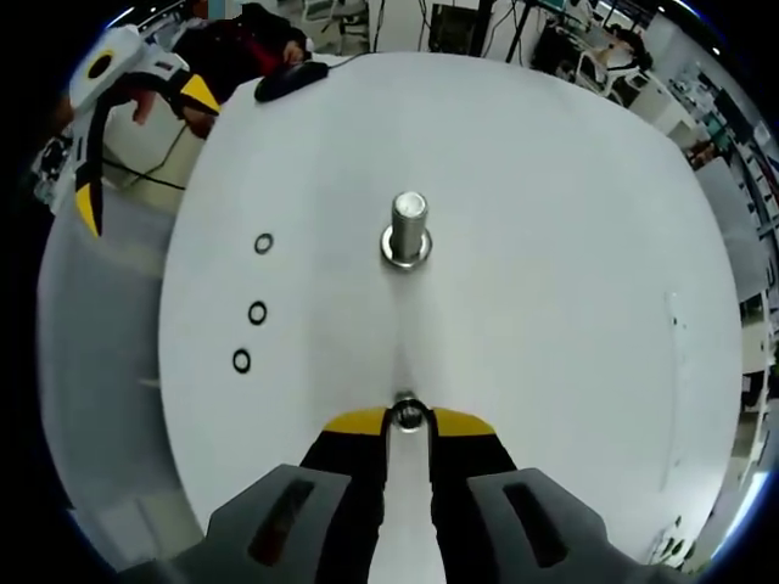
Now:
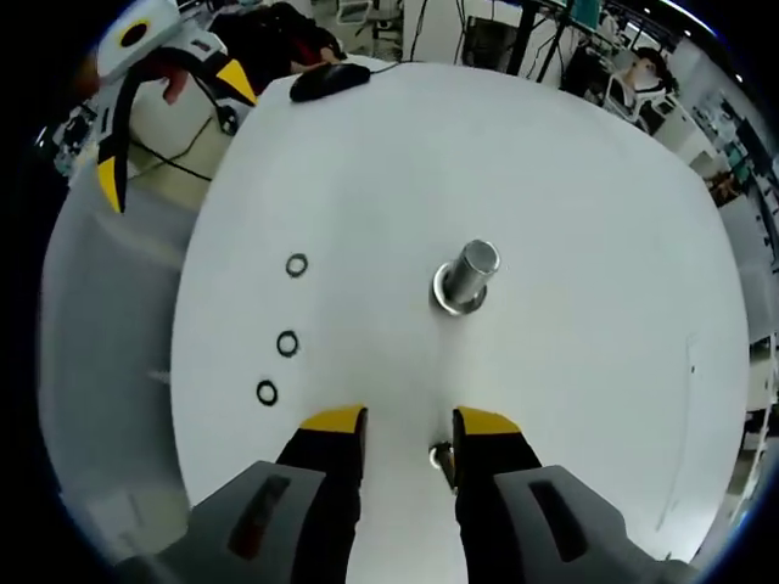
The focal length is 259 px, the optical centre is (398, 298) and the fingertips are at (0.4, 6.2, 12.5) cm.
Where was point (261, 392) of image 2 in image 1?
[237, 361]
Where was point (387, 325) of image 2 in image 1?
[344, 286]
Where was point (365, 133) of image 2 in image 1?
[324, 123]
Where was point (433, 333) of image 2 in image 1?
[386, 290]
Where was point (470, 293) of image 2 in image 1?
[412, 244]
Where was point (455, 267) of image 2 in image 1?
[392, 221]
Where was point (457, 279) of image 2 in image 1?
[398, 233]
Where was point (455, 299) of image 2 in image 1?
[403, 254]
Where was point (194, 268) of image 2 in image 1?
[175, 263]
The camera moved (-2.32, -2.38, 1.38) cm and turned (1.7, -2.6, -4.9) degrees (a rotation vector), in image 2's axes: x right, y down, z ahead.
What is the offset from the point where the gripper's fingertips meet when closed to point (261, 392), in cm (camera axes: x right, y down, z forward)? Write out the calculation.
Match in image 1: (237, 361)
Lens distortion: too large to triangulate
Estimated depth ≈ 16.0 cm
Right of the camera ≈ -9.9 cm
Down from the camera ≈ 6.9 cm
Offset = (right, down, depth) − fingertips = (-9.9, 6.9, 16.0) − (0.4, 6.2, 12.5) = (-10.3, 0.7, 3.5) cm
Between the fingers? no
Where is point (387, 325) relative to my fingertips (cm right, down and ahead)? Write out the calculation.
Match in image 1: (344, 286)
Lens distortion: small
With the camera's turn undone = (344, 286) rotated by (-1.7, 2.6, 4.9) degrees = (357, 290)
Parallax in y = 290 − 325 = -35 px
Pixels from centre = 290 − 298 = -8 px
Depth = (focal length × move down − pixels from centre × move ahead) ÷ parallax = (259 × (-2.38) − (-8) × 1.38) ÷ (-35) = (-616.42 − (-11.04)) ÷ (-35) = -605.38 ÷ (-35) = 17.3 cm
Right of the camera = (x − centre x) × depth ÷ focal length = (387 − 398) × 17.3 ÷ 259 = -0.7 cm
Down from the camera = (y − centre y) × depth ÷ focal length = (325 − 298) × 17.3 ÷ 259 = 1.8 cm
Offset = (right, down, depth) − fingertips = (-0.7, 1.8, 17.3) − (0.4, 6.2, 12.5) = (-1.1, -4.4, 4.8) cm
Between the fingers? no
